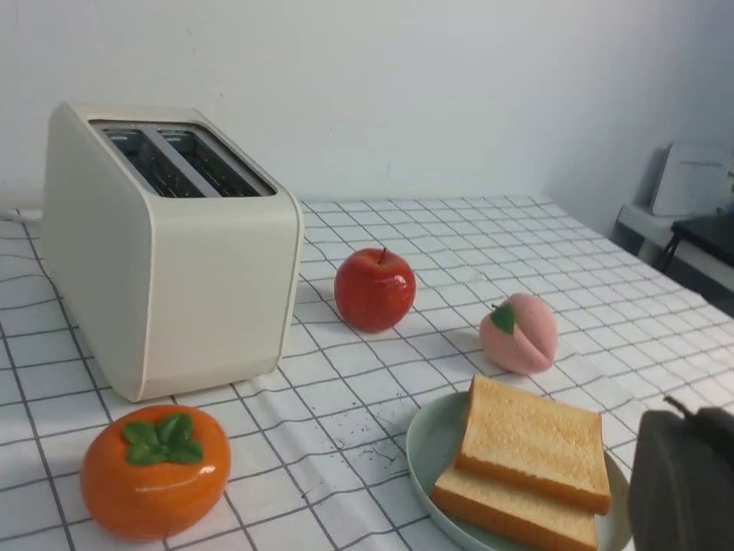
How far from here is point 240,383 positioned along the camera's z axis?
0.572m

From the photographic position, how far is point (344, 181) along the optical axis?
3.163 ft

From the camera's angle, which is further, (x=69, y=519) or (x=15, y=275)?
(x=15, y=275)

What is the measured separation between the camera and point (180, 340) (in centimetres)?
49.0

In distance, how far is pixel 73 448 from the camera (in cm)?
47.0

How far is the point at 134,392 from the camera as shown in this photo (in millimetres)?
495

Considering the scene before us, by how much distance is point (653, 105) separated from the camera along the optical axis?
48.25 inches

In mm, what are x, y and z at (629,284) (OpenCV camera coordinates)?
(376, 13, 967)

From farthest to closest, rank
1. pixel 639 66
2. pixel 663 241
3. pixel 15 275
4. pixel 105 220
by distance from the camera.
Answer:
1. pixel 663 241
2. pixel 639 66
3. pixel 15 275
4. pixel 105 220

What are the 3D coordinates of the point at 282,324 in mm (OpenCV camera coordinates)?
(-65, 38, 535)

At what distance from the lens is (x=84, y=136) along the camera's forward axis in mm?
518

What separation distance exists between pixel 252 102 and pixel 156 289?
1.402 feet

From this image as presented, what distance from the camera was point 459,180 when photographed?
1.078m

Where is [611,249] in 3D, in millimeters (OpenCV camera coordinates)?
(388, -42, 1077)

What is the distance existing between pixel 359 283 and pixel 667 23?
812 mm

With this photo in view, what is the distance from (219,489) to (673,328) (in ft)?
2.184

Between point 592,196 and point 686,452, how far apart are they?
1261 mm

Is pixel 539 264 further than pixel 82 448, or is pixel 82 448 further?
pixel 539 264

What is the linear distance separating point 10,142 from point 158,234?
0.373 metres

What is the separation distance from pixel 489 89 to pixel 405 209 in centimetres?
21.4

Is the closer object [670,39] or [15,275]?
[15,275]

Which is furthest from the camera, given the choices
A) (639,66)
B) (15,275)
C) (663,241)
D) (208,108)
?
(663,241)

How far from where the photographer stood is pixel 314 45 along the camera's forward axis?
82.9cm
